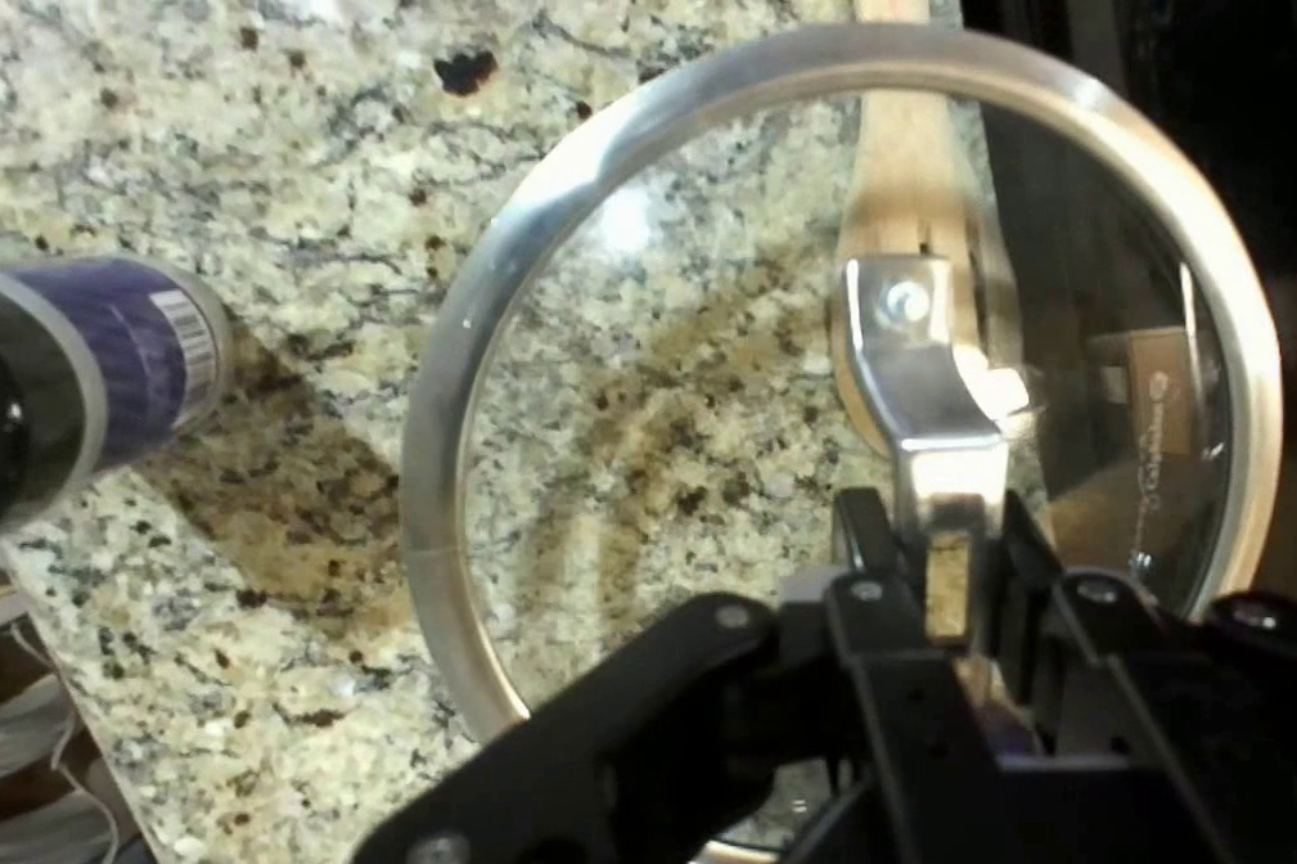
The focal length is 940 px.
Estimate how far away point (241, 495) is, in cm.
23.9
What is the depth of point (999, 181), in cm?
26.1
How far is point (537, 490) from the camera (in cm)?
25.5
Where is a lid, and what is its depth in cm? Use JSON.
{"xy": [640, 439], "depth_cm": 25.9}
